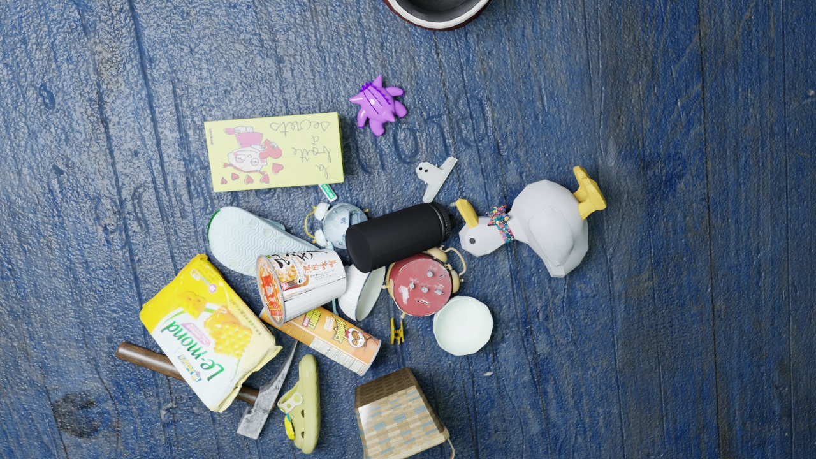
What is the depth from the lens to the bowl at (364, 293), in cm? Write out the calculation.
Opposite edges: (373, 270), (360, 321)
Actual size across the view ≈ 9.6 cm
Size in pixels = sqrt((373 - 360)^2 + (321 - 270)^2) = 53 px
Focal length ≈ 580 px
Depth = focal length * actual size / size in pixels = 580 * 9.6 / 53 = 105.1 cm
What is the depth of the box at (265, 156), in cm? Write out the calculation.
Opposite edges: (208, 156), (341, 147)
Actual size across the view ≈ 22.8 cm
Size in pixels = sqrt((341 - 208)^2 + (156 - 147)^2) = 133 px
Depth = focal length * actual size / size in pixels = 580 * 22.8 / 133 = 99.4 cm
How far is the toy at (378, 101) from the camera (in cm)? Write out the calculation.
Opposite edges: (358, 127), (403, 89)
Actual size across the view ≈ 10.4 cm
Size in pixels = sqrt((403 - 358)^2 + (127 - 89)^2) = 59 px
Depth = focal length * actual size / size in pixels = 580 * 10.4 / 59 = 102.2 cm
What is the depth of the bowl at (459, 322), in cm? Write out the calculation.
Opposite edges: (432, 326), (493, 326)
Actual size across the view ≈ 11.8 cm
Size in pixels = 493 - 432 = 61 px
Depth = focal length * actual size / size in pixels = 580 * 11.8 / 61 = 112.2 cm
